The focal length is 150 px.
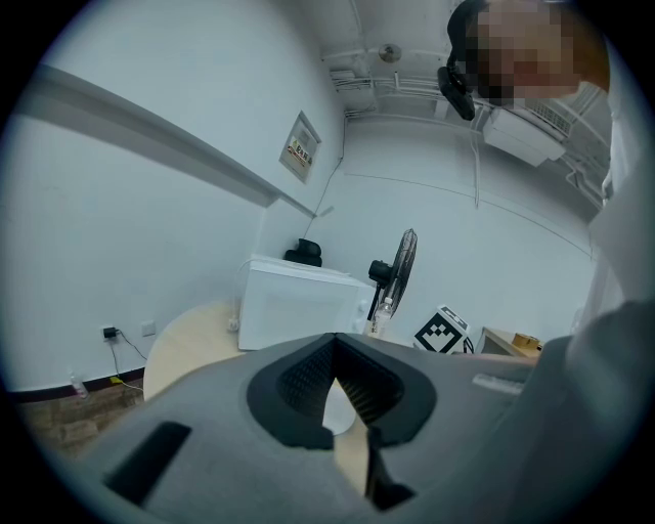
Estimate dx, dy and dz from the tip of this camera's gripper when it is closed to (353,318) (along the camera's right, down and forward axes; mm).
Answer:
(74, 170, 444)

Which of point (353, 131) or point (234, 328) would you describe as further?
point (353, 131)

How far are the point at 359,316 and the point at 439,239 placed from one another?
1445 mm

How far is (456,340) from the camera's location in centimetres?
16.4

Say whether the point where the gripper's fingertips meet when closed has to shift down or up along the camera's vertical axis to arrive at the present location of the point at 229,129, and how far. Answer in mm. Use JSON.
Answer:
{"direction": "up", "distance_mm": 802}

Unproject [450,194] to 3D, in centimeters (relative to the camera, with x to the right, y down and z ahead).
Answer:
(135.2, -73.2, 142.8)

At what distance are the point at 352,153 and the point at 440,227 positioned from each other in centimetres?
146.2

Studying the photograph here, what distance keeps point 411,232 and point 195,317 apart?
1370 millimetres

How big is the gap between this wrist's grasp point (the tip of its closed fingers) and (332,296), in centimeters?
38.7

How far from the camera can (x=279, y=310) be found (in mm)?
414

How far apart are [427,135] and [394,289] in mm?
2025

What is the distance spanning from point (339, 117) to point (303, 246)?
176.2 cm

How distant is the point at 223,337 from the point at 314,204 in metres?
1.610

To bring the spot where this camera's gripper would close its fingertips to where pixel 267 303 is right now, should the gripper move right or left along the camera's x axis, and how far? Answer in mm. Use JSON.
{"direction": "left", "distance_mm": 182}

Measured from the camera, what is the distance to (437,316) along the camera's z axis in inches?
7.68

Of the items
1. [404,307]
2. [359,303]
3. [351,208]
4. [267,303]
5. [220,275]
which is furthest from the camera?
[351,208]

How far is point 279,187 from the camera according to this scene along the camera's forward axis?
117.0 centimetres

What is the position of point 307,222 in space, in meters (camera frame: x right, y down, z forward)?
(-0.281, -0.429, 1.765)

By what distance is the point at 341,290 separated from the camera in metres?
0.504

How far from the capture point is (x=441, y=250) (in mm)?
1451

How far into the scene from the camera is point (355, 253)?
175.1 centimetres

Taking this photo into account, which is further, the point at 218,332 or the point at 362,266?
the point at 362,266

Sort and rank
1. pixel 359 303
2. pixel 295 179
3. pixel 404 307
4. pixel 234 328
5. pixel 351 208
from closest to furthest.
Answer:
pixel 234 328 → pixel 359 303 → pixel 295 179 → pixel 404 307 → pixel 351 208

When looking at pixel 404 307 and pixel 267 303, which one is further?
pixel 404 307

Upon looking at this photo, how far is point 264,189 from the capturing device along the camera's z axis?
1198 mm

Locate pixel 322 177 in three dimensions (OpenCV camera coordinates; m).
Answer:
(-0.105, -0.980, 1.723)

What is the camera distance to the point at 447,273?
1419mm
